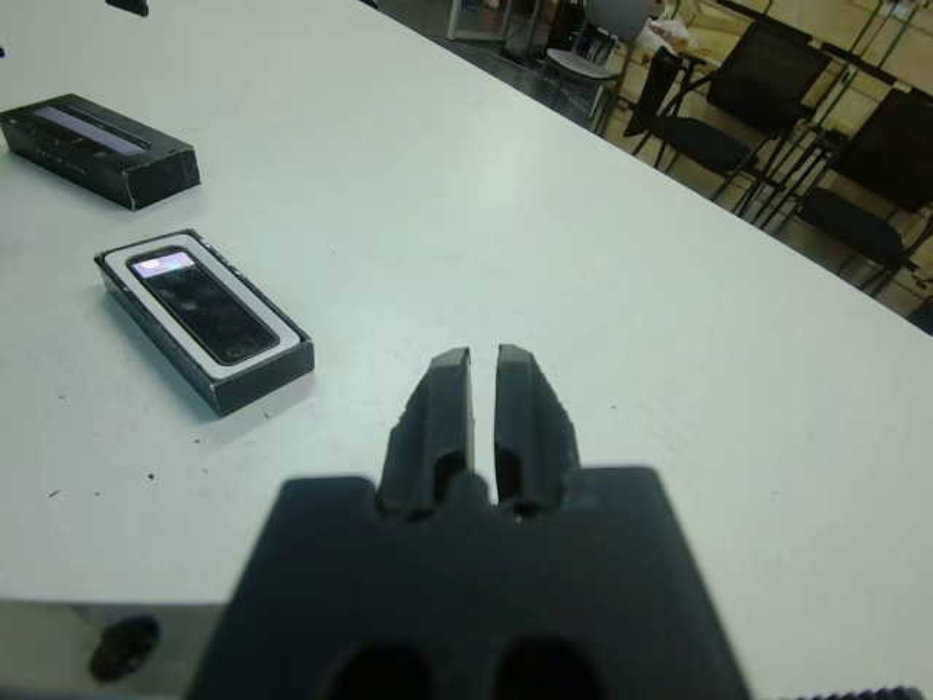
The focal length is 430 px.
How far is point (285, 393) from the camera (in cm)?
21.0
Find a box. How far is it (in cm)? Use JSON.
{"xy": [219, 374], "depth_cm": 18.1}
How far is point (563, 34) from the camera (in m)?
2.586
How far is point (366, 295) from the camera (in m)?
0.269
